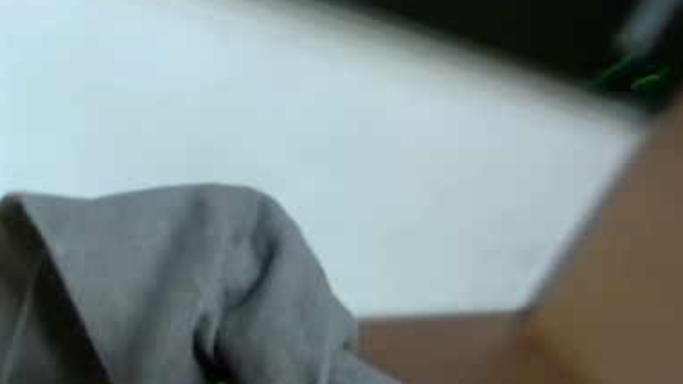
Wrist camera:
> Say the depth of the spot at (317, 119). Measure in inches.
23.8 inches
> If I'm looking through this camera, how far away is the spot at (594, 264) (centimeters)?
97.0 centimeters
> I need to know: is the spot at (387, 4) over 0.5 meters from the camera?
yep
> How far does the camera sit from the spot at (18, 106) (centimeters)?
43.4 centimeters
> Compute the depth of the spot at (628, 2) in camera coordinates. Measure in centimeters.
81.1 centimeters
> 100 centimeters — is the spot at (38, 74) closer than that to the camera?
yep
